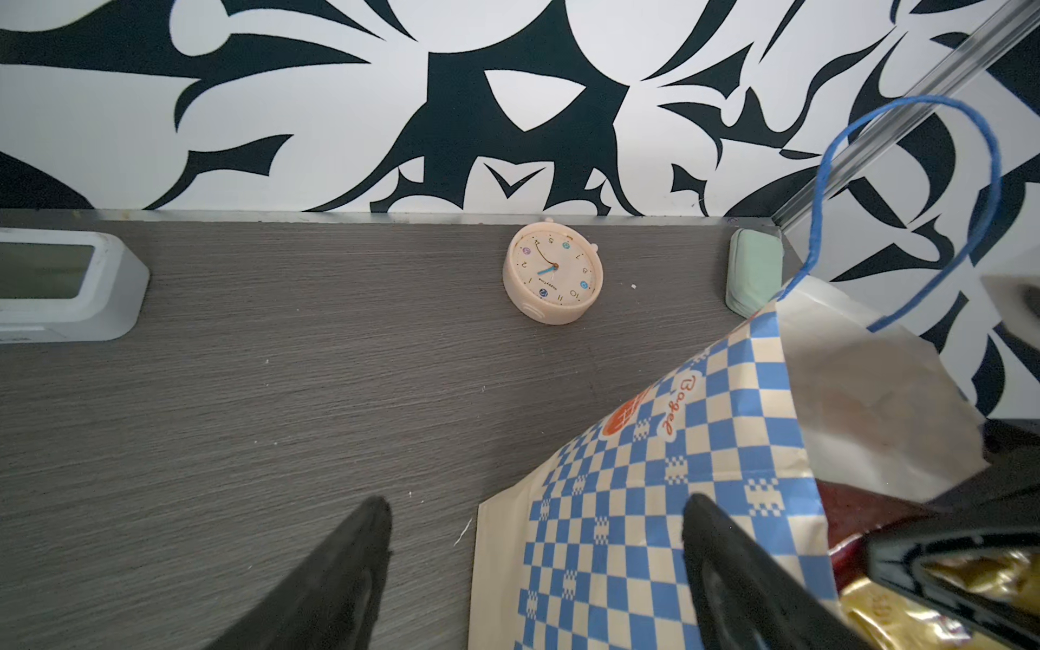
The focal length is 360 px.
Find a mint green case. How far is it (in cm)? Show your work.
Pixel: (756, 249)
Edges: (728, 271), (781, 276)
Size in pixels = sqrt((781 - 728)**2 + (276 - 271)**2) = 53 px
Real size ~ 8.3 cm
Depth = focal length * real size / size in pixels = 360 * 8.3 / 53 = 56.4 cm
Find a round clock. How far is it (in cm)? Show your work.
Pixel: (554, 269)
Edges: (507, 251), (597, 296)
Size in pixels = sqrt((597 - 507)**2 + (296 - 251)**2) = 101 px
Real size ~ 12.3 cm
Depth = focal length * real size / size in pixels = 360 * 12.3 / 101 = 43.8 cm
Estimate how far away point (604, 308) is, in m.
0.485
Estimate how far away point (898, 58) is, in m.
0.497
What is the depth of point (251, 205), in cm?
41.8
